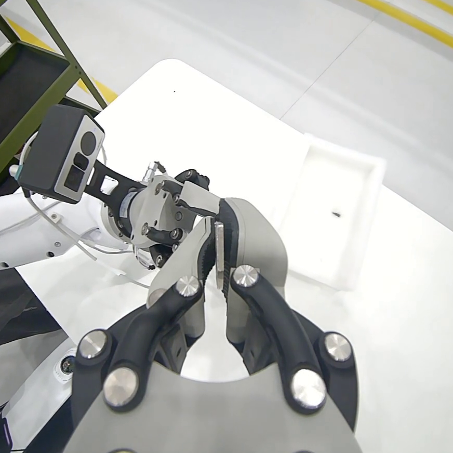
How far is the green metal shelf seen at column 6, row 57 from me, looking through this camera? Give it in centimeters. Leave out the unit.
90.5
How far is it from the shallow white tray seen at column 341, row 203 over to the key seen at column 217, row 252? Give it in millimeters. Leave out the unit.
411
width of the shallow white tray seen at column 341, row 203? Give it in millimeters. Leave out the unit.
165
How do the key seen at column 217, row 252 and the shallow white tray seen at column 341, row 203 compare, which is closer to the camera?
key
